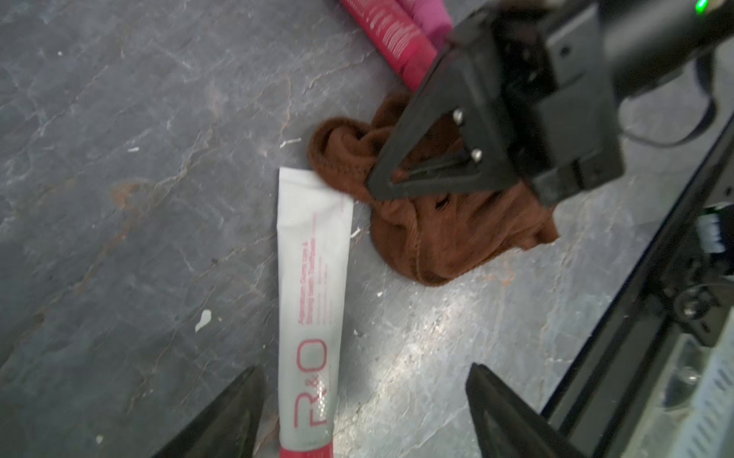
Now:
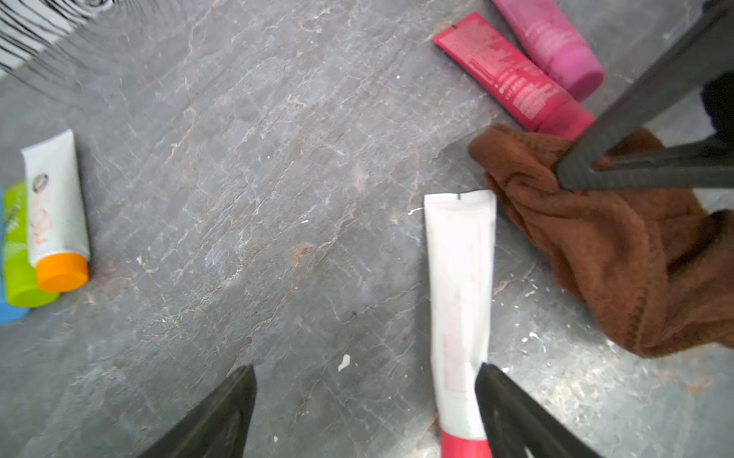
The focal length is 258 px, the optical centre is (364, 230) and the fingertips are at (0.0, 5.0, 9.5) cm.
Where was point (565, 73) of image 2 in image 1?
[424, 20]
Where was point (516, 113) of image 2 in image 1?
[385, 52]
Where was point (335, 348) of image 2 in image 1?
[189, 306]
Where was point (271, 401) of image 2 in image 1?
[88, 393]
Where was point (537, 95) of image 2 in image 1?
[402, 34]
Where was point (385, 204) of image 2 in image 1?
[251, 133]
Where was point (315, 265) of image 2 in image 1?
[153, 207]
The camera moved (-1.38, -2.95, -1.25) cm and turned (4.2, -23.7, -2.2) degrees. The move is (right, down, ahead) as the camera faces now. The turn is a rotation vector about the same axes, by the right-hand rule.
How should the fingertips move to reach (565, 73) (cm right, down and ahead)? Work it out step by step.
Same point in image 1: (424, 20)
Lens distortion: small
With the camera's turn undone = (424, 20) rotated by (-4.2, 23.7, 2.2) degrees = (558, 15)
Disparity in y = 15 - 73 = -58 px
Pixels from centre = 15 - 230 = -215 px
Depth = (focal length * move down - pixels from centre * move ahead) / disparity = (258 * (-2.95) - (-215) * (-1.25)) / (-58) = (-761.1 - 268.75) / (-58) = -1029.85 / (-58) = 17.8 cm
Right of the camera ~ 14.0 cm
Down from the camera ~ -10.2 cm
Offset = (right, down, depth) - fingertips = (14.0, -10.2, 17.8) - (0.0, 5.0, 9.5) = (14.0, -15.2, 8.3) cm
Would closing now pinch that exact spot? no
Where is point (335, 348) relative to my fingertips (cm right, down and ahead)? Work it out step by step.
Same point in image 1: (189, 306)
Lens distortion: small, but non-square pixels can throw off triangulation
Depth ~ 18.2 cm
Right of the camera ~ -2.1 cm
Down from the camera ~ 7.8 cm
Offset = (right, down, depth) - fingertips = (-2.1, 7.8, 18.2) - (0.0, 5.0, 9.5) = (-2.1, 2.8, 8.7) cm
Would closing now pinch that exact spot? no
